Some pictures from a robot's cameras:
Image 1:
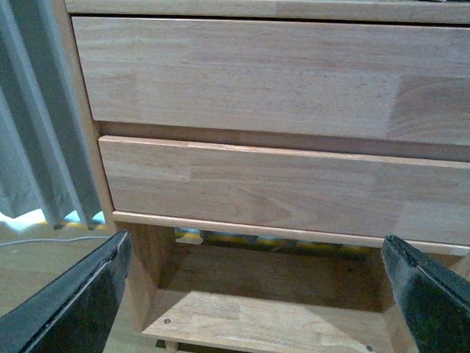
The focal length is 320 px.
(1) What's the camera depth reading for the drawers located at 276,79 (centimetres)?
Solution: 36.4
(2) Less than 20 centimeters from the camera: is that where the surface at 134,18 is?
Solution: No.
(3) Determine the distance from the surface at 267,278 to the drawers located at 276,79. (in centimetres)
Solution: 59.4
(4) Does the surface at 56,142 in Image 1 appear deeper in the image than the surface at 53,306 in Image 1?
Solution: Yes.
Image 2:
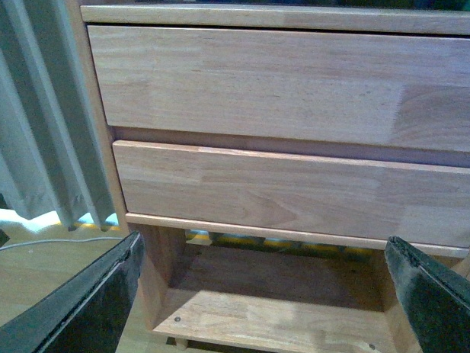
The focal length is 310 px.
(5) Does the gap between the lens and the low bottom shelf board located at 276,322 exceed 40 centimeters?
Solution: Yes.
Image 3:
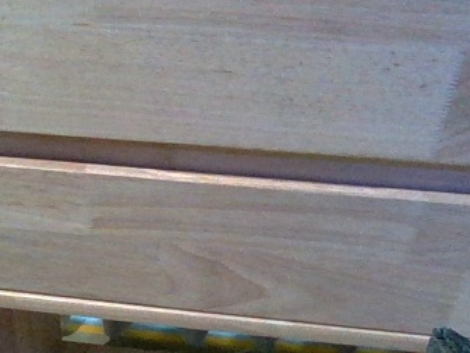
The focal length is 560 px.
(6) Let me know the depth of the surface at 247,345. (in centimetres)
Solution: 93.8
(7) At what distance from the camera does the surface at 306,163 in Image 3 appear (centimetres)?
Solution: 42.0
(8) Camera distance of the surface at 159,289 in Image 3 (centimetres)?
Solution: 46.4
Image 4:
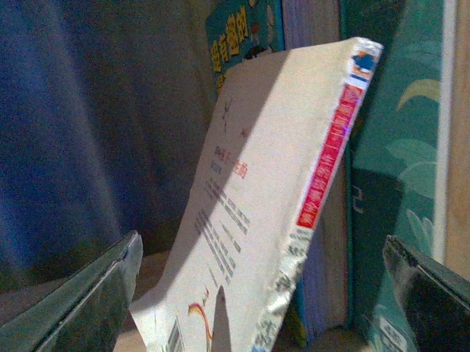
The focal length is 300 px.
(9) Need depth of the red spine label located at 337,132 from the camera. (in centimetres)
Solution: 9.4
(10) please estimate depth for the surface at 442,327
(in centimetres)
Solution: 7.6
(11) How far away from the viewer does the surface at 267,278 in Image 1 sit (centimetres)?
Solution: 82.2
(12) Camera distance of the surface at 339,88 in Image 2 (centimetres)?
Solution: 35.6
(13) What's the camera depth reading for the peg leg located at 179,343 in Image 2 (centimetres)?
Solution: 73.0
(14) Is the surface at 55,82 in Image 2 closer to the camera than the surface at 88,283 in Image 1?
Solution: No.
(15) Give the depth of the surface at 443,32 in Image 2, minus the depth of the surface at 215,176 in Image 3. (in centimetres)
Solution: -11.1
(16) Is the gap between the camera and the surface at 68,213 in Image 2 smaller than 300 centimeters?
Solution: Yes.
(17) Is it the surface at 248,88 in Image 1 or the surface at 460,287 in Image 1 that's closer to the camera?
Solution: surface at 460,287 in Image 1
